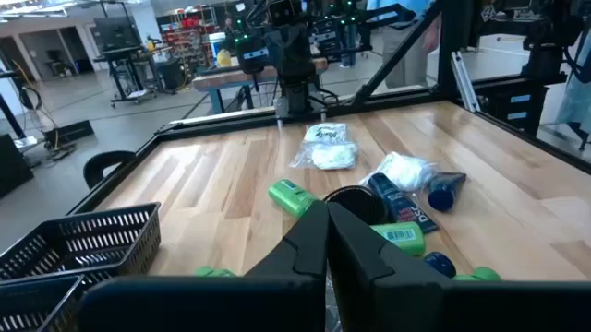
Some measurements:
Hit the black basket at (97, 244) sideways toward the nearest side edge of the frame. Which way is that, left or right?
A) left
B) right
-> A
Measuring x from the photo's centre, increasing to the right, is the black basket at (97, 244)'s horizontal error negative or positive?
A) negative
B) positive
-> A
